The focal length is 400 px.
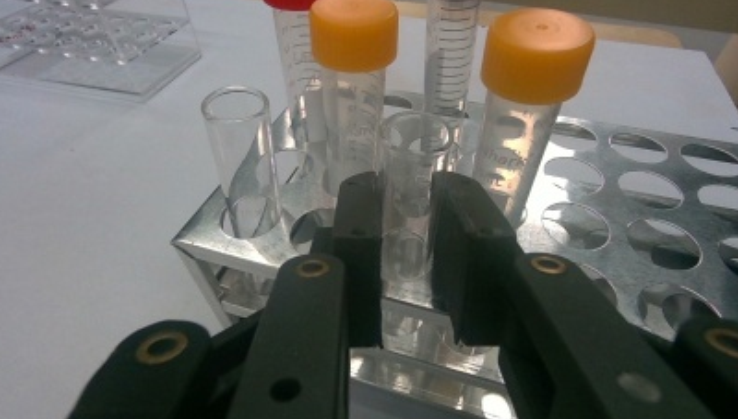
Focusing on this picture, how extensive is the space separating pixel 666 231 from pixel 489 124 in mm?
70

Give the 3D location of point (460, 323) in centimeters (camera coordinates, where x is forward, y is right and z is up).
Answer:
(8.3, 1.9, -2.4)

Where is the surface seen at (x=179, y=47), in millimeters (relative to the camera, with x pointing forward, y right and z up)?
(344, -161, 139)

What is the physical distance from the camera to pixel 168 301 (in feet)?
0.61

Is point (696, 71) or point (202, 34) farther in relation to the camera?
point (202, 34)

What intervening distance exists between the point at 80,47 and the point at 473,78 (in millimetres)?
297

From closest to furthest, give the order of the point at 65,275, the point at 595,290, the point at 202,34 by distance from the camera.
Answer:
1. the point at 595,290
2. the point at 65,275
3. the point at 202,34

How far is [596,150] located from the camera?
0.14 meters

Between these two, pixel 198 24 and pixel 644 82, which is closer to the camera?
pixel 644 82

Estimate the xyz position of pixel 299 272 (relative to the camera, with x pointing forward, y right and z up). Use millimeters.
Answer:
(74, -13, -11)

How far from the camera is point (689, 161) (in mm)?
144

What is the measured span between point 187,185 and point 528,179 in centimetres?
21.2

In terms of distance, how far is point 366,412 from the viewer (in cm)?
14.8

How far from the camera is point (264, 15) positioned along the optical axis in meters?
0.43

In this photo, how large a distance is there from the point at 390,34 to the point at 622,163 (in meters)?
0.10

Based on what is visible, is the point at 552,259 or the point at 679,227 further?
the point at 679,227

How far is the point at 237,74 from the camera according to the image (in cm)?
33.7

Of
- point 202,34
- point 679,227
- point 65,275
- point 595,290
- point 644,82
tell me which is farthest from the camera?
point 202,34

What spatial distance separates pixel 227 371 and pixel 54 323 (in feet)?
0.54

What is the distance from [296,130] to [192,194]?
0.394 feet

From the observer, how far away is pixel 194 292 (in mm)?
190

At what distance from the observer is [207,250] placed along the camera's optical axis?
0.376ft

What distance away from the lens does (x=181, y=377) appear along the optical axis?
53 mm
